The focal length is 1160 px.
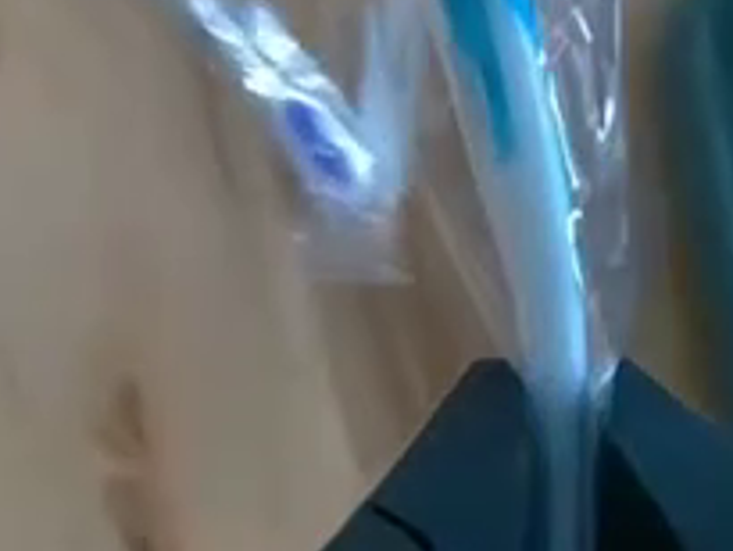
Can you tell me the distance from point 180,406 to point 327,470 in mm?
37

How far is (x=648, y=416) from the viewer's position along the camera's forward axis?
89 mm

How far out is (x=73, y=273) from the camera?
0.886 ft

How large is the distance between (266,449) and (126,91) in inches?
3.52

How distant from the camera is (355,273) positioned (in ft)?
0.917

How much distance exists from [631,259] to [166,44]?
0.412 feet

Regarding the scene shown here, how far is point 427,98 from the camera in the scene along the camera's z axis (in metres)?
0.282

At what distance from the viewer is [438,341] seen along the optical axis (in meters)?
0.282

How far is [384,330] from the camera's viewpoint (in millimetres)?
280

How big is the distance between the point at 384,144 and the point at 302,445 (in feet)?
0.241

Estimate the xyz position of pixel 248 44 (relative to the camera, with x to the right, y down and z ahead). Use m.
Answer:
(-0.027, -0.055, 0.274)

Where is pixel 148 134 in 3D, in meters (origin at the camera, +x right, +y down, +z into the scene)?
(-0.050, -0.033, 0.273)

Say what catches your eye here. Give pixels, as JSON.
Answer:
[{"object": "handle", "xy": [538, 323]}]

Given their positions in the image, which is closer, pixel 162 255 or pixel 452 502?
pixel 452 502

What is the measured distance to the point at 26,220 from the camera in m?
0.269

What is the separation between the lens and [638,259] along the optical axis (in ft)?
0.953
